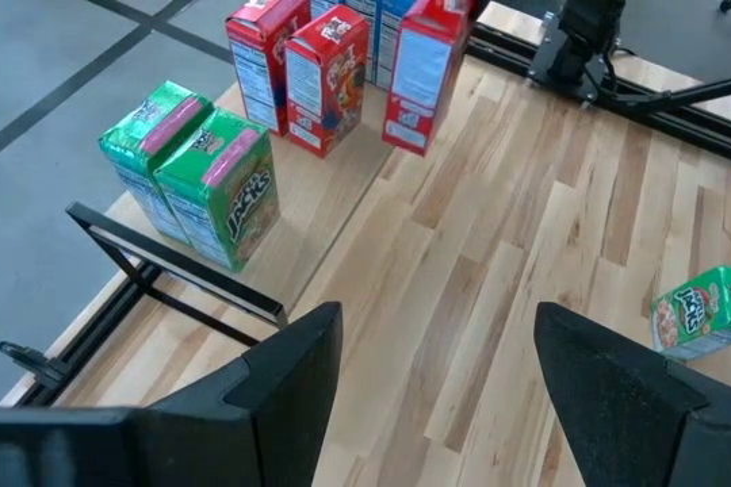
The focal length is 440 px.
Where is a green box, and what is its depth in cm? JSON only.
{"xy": [707, 313], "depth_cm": 48.7}
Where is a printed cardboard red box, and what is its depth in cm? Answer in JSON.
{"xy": [433, 26], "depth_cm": 29.4}
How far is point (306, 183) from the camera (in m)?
0.440
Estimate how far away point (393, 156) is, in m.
0.661
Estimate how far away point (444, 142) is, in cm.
68.8
